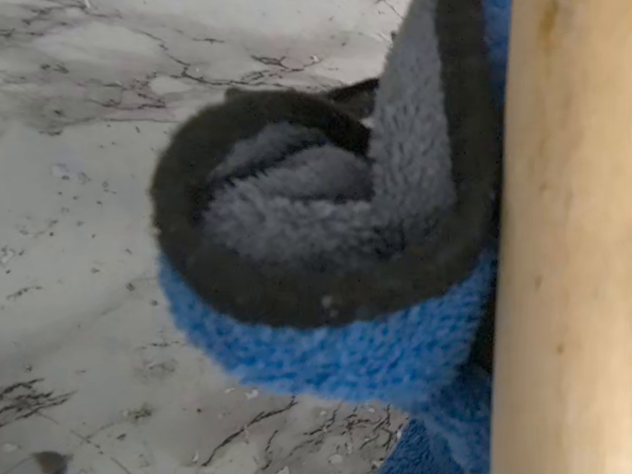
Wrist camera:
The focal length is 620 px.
From where the picture was taken, pixel (81,461) is about 23.1 cm away.
When pixel (84,205) and the fluffy blue rag @ (383,344) are compared by camera distance, the farther is pixel (84,205).
Comparing pixel (546,125) with pixel (101,176), the object at greater depth is pixel (101,176).
distance from pixel (507,277) to the fluffy blue rag @ (383,344) is roughly 1.9 cm
The Euclidean distance from pixel (401,153) to pixel (81,461) measures 17.7 cm.
The depth of pixel (627,185) is 7.4 cm.
A string stretched from pixel (84,205) to pixel (546,125) would measure 22.8 cm.
Going straight from pixel (627,185) to pixel (101,176) covers 24.2 cm.
